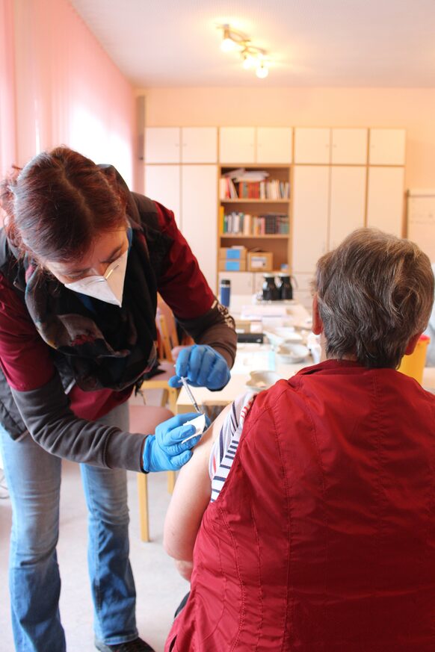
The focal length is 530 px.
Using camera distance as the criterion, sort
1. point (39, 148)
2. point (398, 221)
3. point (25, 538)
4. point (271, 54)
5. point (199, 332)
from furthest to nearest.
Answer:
point (398, 221), point (271, 54), point (39, 148), point (199, 332), point (25, 538)

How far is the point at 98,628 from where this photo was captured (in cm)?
155

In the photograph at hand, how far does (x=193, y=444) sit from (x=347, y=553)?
0.38 meters

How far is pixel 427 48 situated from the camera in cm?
471

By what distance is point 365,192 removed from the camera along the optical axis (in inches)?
230

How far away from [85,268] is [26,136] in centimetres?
247

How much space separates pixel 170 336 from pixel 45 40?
2.12 meters

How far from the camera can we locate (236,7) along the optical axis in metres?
3.85

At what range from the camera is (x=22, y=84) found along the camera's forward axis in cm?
314

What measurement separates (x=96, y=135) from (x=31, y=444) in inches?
154

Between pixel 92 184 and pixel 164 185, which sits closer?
pixel 92 184

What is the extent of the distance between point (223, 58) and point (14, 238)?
15.0 ft

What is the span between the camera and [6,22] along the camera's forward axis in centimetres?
287

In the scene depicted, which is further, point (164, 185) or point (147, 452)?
point (164, 185)

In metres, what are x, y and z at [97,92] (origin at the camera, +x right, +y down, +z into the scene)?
(-1.05, -2.04, 4.65)

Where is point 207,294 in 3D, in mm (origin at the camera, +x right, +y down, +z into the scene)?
(-29, -91, 1533)

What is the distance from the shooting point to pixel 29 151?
322 centimetres

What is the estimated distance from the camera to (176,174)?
5.90 m

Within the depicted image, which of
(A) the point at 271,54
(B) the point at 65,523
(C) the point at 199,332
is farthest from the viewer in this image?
(A) the point at 271,54

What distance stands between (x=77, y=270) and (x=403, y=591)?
82 cm

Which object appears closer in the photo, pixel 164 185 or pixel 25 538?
pixel 25 538

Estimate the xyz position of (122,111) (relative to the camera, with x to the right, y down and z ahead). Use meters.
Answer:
(-1.00, -2.25, 5.57)

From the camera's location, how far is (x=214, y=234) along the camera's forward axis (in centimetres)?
597
